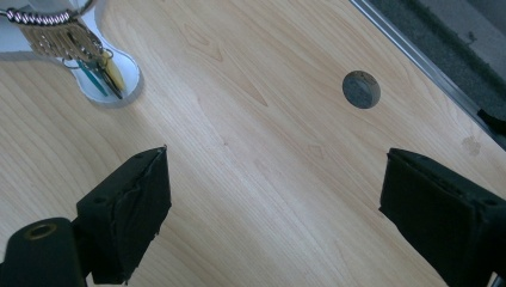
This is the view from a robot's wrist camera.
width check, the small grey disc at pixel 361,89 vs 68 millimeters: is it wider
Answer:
Nope
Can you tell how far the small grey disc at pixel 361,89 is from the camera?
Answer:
31.6 centimeters
